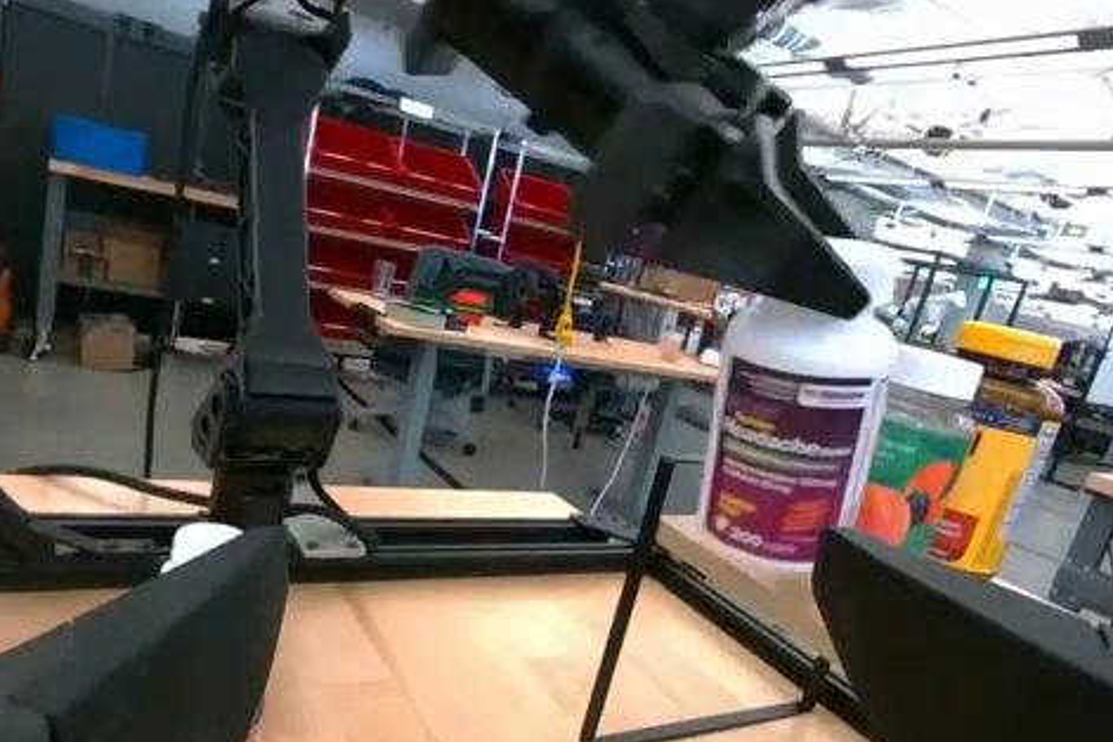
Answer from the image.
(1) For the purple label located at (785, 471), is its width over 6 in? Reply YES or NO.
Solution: NO
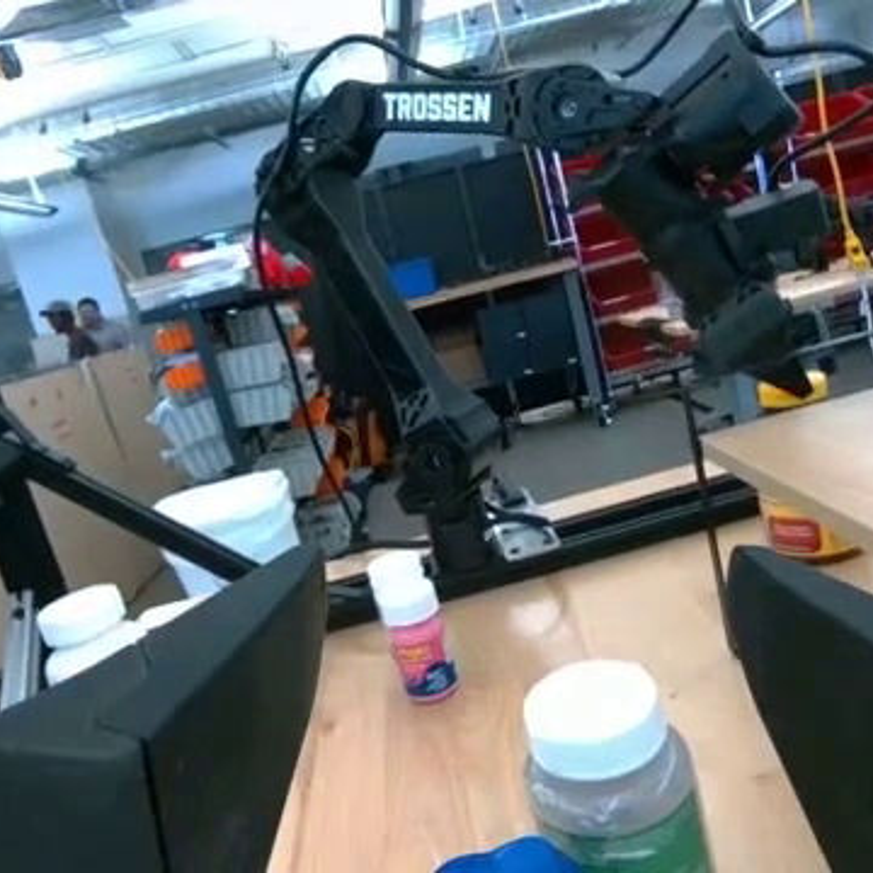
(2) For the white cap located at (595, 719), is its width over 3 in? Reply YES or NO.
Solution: NO
